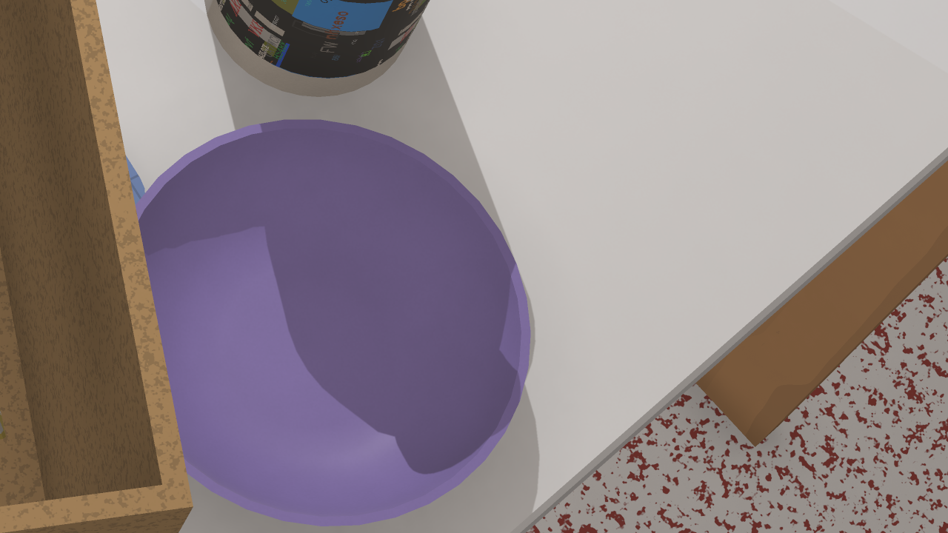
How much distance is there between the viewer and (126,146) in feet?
3.689

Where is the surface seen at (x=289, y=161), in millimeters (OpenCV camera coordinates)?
(-57, -33, 1116)

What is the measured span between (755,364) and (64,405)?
1006mm

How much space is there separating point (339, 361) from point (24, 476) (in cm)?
10.6

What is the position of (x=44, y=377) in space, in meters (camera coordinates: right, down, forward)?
(-0.126, 0.033, 1.051)

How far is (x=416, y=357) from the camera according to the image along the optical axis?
111.8cm

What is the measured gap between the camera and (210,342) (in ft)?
3.620

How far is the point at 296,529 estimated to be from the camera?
109.2 cm

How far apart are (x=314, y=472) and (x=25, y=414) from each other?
90 millimetres

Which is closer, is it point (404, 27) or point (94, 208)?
point (94, 208)

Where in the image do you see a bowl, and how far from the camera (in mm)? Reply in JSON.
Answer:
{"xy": [331, 321], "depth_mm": 1115}

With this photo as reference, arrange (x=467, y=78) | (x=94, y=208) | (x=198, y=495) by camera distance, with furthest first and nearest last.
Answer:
(x=467, y=78)
(x=198, y=495)
(x=94, y=208)

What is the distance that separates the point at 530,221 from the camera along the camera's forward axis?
1.149m

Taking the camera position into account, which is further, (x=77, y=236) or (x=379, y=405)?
(x=379, y=405)

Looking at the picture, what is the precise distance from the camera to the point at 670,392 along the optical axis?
44.85 inches

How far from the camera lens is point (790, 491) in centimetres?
205.1

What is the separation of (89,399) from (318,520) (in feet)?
0.341

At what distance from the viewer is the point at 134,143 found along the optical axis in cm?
112.6
